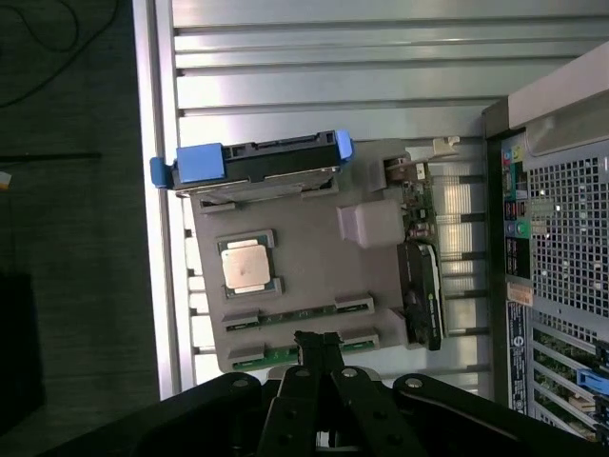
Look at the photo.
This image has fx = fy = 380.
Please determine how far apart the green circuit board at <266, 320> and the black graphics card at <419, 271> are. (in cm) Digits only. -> 14.8
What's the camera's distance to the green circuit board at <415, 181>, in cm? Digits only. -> 31.6
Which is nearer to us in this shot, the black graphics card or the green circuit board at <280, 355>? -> black graphics card
